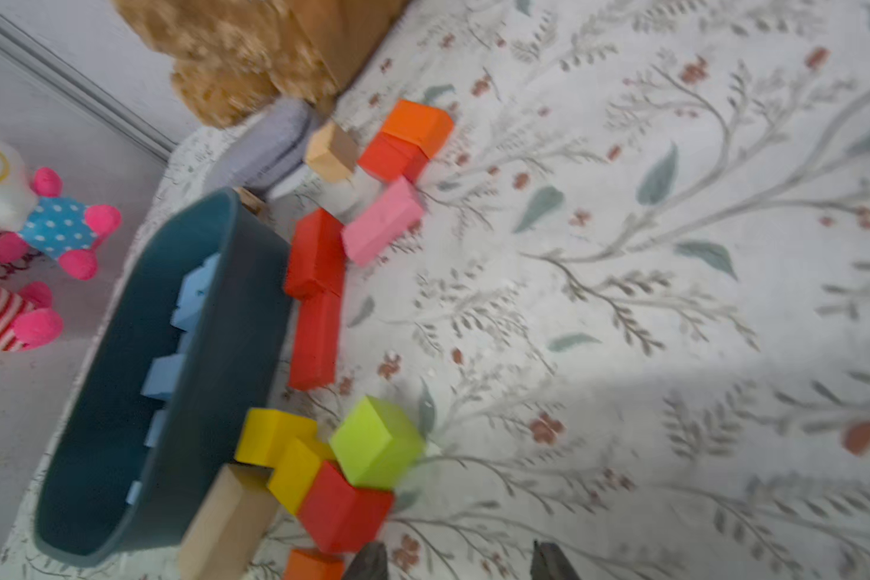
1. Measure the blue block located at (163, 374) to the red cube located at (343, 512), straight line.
Around 23.8 cm, point to point.
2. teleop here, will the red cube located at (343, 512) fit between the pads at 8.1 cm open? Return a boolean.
true
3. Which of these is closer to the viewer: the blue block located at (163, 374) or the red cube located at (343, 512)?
The red cube is the nearer one.
